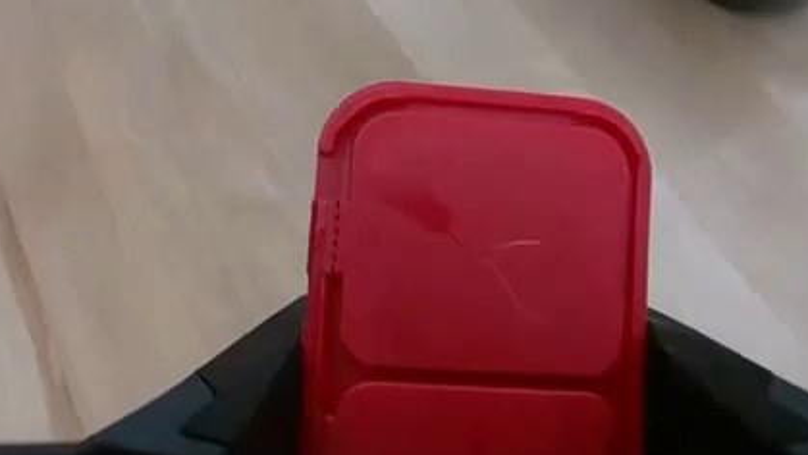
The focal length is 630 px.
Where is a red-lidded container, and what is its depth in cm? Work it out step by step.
Pixel: (475, 332)
Opposite edges: (310, 317), (645, 326)
Span in the image = sqrt((645 - 310)**2 + (326 - 317)**2) = 335 px
Physical span ~ 4.5 cm
Distance = focal length * physical span / span in the image = 630 * 4.5 / 335 = 8.5 cm
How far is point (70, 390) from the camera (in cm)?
24.9
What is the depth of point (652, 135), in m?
0.220
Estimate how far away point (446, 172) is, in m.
0.085
